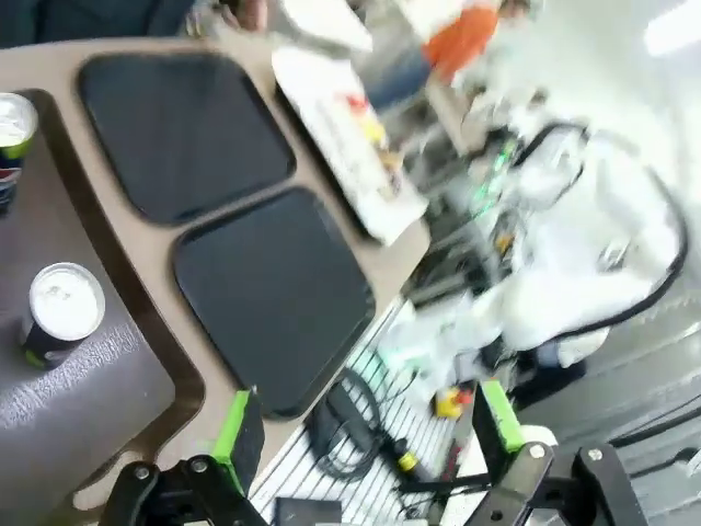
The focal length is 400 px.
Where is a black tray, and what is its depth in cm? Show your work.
Pixel: (274, 284)
Edges: (233, 215), (329, 379)
Size in the image = √((329 - 233)² + (379 - 215)²) = 190 px
Real size ≈ 26.2 cm
Distance = focal length · real size / size in the image = 400 · 26.2 / 190 = 55.2 cm
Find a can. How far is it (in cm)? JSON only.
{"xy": [67, 296], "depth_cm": 20.4}
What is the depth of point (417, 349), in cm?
95.1
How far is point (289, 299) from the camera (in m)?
0.54
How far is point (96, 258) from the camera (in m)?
0.34
